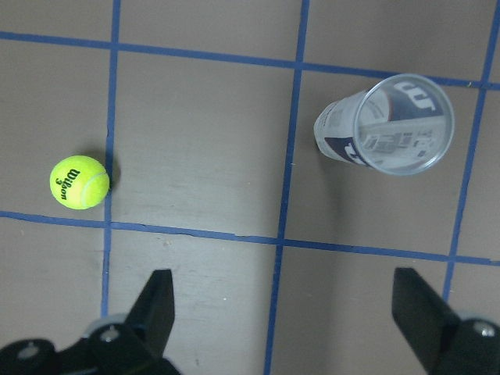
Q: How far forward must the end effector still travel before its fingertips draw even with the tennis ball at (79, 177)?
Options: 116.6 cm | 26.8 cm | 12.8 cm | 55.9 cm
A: 26.8 cm
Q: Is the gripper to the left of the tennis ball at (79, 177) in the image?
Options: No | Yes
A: No
